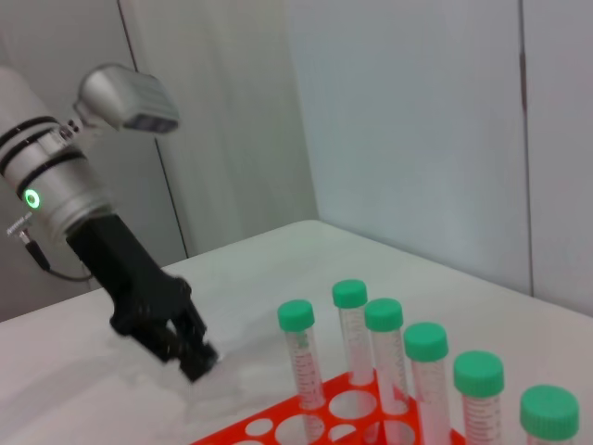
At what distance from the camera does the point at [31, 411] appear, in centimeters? 51.9 cm from the camera.
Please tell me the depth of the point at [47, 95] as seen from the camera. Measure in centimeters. Depth: 200.6 cm.
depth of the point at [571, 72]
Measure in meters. 0.456 m or so.
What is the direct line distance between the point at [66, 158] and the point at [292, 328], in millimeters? approx 218 mm
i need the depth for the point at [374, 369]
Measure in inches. 14.0 in or so.
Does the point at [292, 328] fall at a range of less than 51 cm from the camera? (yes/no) Yes
